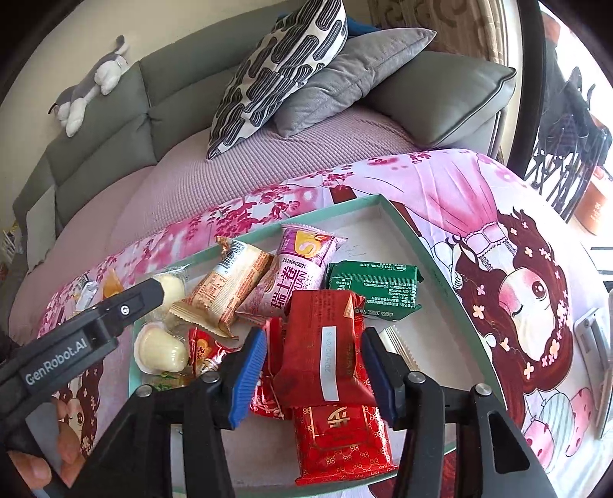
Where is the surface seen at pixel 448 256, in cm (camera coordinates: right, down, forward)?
(13.4, -1.4, 20.2)

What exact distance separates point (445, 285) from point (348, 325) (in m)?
0.089

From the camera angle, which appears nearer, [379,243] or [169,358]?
[169,358]

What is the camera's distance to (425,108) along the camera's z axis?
31.4 centimetres

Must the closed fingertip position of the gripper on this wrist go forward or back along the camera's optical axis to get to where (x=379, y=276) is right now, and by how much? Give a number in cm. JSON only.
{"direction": "forward", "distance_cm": 4.5}

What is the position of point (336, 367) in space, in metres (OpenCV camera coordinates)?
(0.013, 0.051, 0.116)

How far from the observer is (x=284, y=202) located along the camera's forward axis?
288mm

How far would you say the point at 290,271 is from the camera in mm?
182

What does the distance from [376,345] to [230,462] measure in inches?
6.02

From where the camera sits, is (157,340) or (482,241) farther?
(482,241)

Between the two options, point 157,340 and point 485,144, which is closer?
point 157,340

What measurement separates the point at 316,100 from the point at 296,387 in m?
0.453

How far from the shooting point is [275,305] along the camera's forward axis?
174mm

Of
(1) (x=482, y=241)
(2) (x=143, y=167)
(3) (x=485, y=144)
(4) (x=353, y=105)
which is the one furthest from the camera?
(2) (x=143, y=167)

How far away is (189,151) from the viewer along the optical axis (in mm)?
527

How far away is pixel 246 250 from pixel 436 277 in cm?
16.2

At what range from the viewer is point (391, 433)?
0.422 ft

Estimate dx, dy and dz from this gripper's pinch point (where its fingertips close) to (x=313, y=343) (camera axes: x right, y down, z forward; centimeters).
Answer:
(0.0, 0.5, -0.1)

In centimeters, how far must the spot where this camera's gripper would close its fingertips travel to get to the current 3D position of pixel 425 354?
9.3

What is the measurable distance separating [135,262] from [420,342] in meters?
0.390

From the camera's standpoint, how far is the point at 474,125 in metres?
0.299

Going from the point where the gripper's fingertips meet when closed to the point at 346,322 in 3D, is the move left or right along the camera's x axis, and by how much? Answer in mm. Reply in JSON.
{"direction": "right", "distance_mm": 19}

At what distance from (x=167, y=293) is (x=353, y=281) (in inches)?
6.61

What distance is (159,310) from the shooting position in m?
0.181

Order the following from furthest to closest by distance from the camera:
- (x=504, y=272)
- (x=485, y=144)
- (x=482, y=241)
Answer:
1. (x=485, y=144)
2. (x=482, y=241)
3. (x=504, y=272)

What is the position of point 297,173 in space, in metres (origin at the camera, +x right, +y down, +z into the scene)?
(-0.020, -0.148, 0.338)

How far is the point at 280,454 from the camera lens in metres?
0.133
